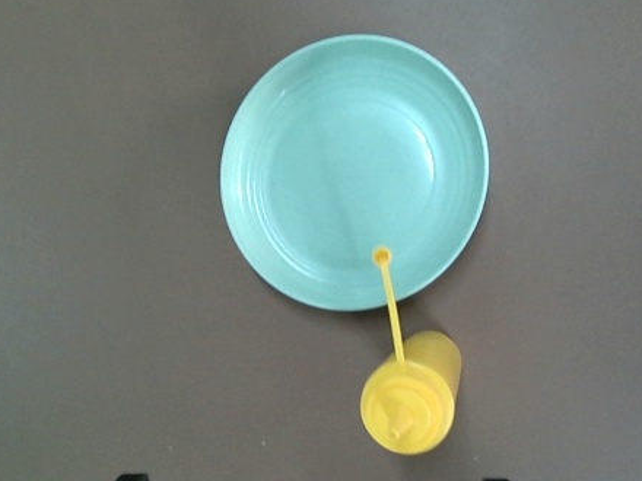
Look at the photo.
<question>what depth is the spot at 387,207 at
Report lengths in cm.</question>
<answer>42.2 cm from the camera.</answer>
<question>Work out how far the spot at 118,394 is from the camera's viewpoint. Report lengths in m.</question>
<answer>0.479 m from the camera.</answer>
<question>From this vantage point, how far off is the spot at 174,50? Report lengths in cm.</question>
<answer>It's 48.8 cm away.</answer>
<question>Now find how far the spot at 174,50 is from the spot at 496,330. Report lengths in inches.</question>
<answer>That's roughly 13.6 in.</answer>
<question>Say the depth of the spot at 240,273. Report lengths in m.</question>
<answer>The depth is 0.457 m.</answer>
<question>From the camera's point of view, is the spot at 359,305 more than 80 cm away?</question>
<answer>nope</answer>
